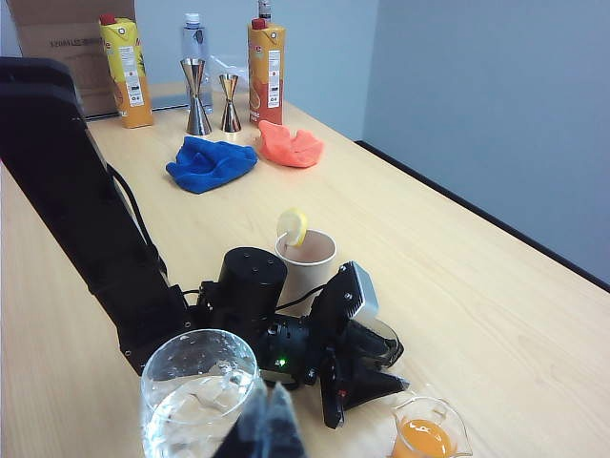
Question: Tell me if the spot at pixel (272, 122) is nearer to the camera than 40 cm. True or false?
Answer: false

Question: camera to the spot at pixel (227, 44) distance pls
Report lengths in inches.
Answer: 78.0 in

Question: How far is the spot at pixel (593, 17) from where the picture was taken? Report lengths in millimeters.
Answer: 1492 mm

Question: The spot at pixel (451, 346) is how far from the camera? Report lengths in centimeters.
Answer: 52.9 cm

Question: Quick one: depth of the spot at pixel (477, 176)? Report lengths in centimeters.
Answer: 215.7 cm

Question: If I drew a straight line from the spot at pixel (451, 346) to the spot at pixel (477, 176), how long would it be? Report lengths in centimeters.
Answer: 179.9 cm

